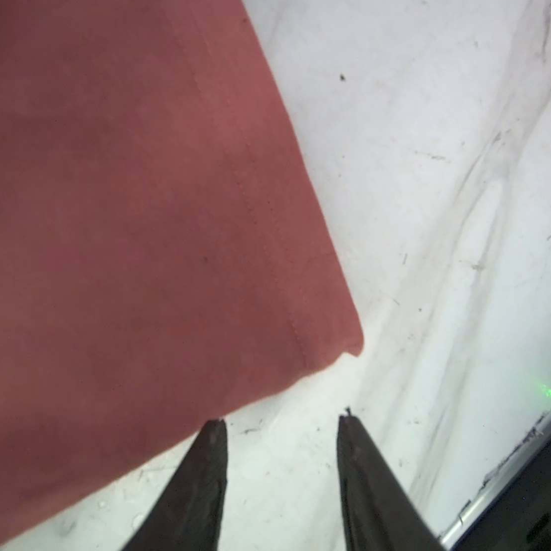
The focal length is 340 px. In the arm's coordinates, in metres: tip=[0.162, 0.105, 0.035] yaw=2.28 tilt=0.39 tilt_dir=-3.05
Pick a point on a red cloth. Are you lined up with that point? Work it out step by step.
Red cloth: at (75, 277)
Where the gripper would land: (266, 389)
Gap right in the image ≈ -0.057 m
Gap up in the image ≈ 0.041 m
Image right, in the arm's axes = (cos(yaw), sin(yaw)) = (cos(2.28), sin(2.28)) = (-0.651, 0.759)
Image up, in the arm's axes = (-sin(yaw), cos(yaw)) = (-0.759, -0.651)
Move = gap right · image right + gap up · image up = -0.057 · (-0.651, 0.759) + 0.041 · (-0.759, -0.651) = (0.006, -0.070) m
Target = tip + move = (0.162, 0.105) + (0.006, -0.070) = (0.168, 0.035) m
Distance to move = √(0.006² + (-0.070)²) = 0.070 m
Lined up (within 0.02 m)? 0.070 ≥ 0.02, so no
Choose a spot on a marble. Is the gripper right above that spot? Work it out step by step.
Marble: at (524, 165)
Where the gripper would land: (266, 389)
Gap right in the image ≈ 0.109 m
Gap up in the image ≈ 0.075 m
Image right, in the arm's axes = (cos(yaw), sin(yaw)) = (cos(2.28), sin(2.28)) = (-0.651, 0.759)
Image up, in the arm's axes = (-sin(yaw), cos(yaw)) = (-0.759, -0.651)
Move = gap right · image right + gap up · image up = 0.109 · (-0.651, 0.759) + 0.075 · (-0.759, -0.651) = (-0.128, 0.034) m
Target = tip + move = (0.162, 0.105) + (-0.128, 0.034) = (0.034, 0.139) m
Distance to move = √((-0.128)² + 0.034²) = 0.132 m
Lined up (within 0.02 m)? 0.132 ≥ 0.02, so no
